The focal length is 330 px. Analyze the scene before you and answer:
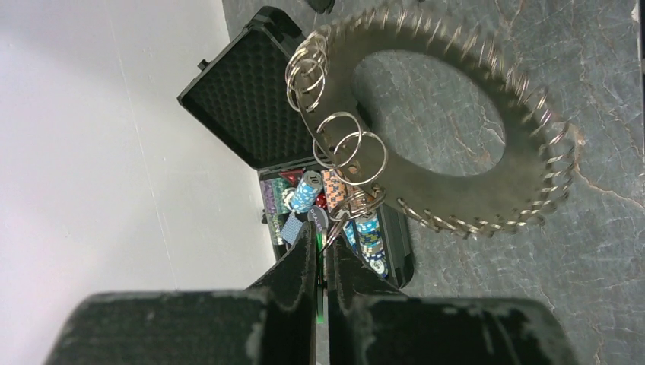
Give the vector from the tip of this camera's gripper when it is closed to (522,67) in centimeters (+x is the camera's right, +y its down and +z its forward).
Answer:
(20.2, -13.8, 18.6)

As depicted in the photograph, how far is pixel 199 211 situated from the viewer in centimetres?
76.1

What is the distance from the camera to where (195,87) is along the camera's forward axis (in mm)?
556

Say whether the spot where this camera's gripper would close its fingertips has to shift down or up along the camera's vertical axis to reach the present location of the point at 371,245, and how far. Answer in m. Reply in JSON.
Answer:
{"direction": "down", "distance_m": 0.069}

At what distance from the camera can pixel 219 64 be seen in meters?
0.462

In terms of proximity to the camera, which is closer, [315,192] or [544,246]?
[544,246]

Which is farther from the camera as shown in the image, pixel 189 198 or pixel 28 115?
pixel 189 198

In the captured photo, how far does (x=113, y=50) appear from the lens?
25.60 inches

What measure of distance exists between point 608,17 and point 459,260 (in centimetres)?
30.2

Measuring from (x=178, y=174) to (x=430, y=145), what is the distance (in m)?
0.556

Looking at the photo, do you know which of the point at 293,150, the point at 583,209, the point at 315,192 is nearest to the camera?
the point at 583,209

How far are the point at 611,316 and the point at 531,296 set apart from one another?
0.072 m

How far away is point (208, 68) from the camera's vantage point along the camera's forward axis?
1.552 feet

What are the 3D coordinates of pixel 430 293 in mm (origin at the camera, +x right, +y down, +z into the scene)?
(155, 166, 493)

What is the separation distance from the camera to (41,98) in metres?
0.581

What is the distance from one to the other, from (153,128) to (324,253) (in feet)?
2.354

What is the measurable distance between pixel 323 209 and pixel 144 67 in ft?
1.622

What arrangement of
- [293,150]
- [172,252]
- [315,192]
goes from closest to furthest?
[315,192] → [293,150] → [172,252]

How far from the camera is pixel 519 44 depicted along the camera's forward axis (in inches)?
13.07

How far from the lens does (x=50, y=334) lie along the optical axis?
23.10 inches

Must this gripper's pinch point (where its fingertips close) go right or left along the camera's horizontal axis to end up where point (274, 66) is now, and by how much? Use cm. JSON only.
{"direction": "left", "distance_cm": 6.8}

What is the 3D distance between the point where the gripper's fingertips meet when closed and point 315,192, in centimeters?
39.3

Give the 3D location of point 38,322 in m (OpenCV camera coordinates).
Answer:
(-0.510, 0.244, 0.576)

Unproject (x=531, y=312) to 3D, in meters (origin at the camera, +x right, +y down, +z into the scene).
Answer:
(0.020, 0.013, 0.032)

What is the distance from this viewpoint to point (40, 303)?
0.578 m

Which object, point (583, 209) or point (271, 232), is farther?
point (271, 232)

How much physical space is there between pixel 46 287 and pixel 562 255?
2.613ft
